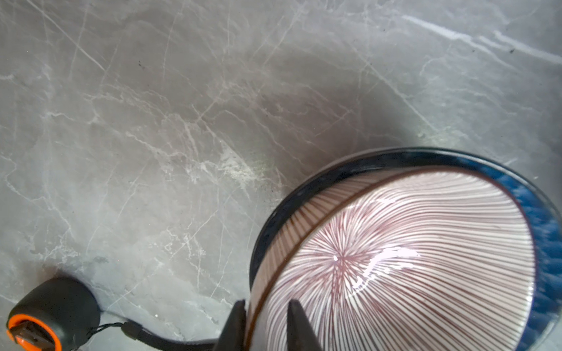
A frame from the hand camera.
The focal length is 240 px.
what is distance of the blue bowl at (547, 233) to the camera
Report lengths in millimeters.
about 94 millimetres
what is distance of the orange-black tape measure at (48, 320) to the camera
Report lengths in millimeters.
about 175 millimetres
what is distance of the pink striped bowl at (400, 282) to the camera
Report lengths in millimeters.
about 116 millimetres
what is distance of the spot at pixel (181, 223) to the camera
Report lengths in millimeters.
about 170 millimetres
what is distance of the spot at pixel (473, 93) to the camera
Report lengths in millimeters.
about 125 millimetres
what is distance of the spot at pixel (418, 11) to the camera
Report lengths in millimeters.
about 116 millimetres
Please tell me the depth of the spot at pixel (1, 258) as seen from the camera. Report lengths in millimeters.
about 205 millimetres
